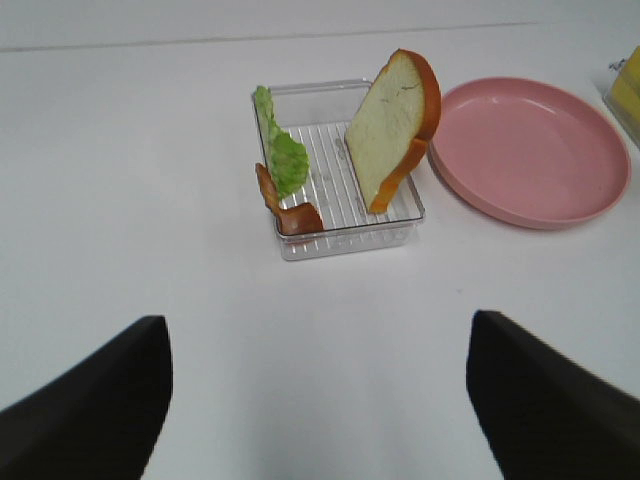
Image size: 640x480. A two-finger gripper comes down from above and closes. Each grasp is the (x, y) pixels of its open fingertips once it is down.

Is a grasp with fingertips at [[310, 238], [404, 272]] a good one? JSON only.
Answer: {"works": false, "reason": "slips"}

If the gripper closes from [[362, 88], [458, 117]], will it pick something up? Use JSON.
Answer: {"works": true}

